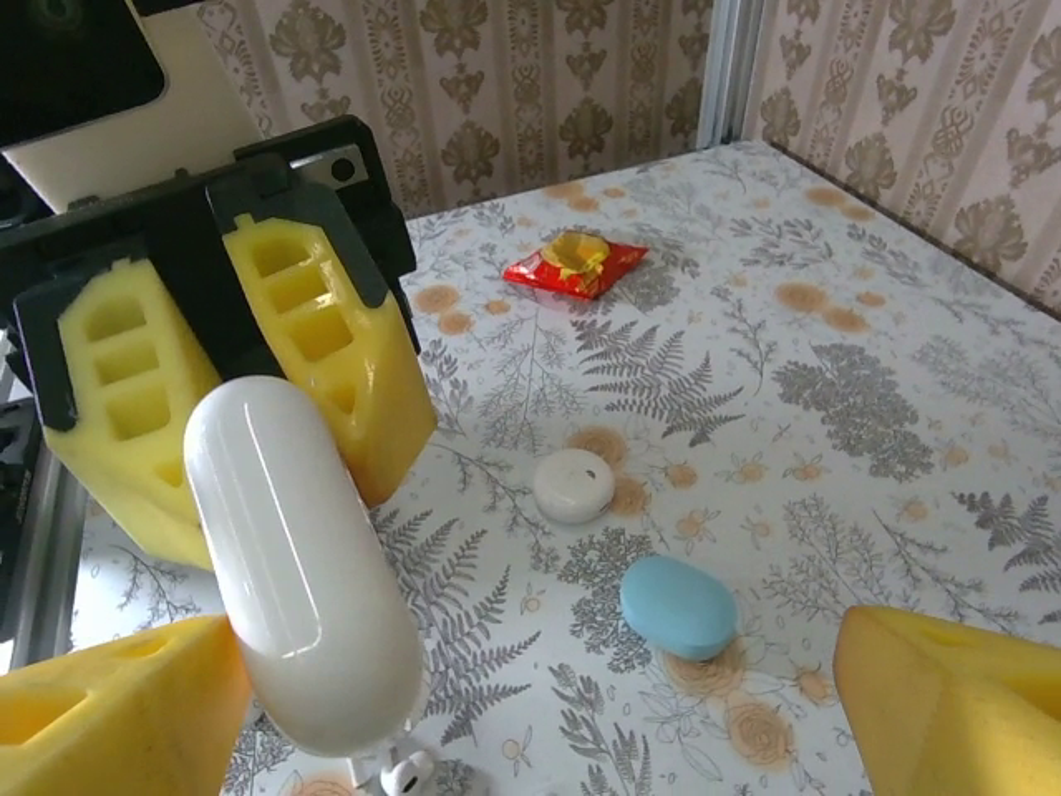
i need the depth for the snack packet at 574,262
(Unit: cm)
55.0

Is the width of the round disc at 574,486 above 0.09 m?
no

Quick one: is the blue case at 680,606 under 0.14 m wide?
yes

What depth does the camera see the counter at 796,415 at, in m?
0.440

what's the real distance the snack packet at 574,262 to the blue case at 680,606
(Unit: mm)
320

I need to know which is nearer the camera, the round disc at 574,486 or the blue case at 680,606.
blue case

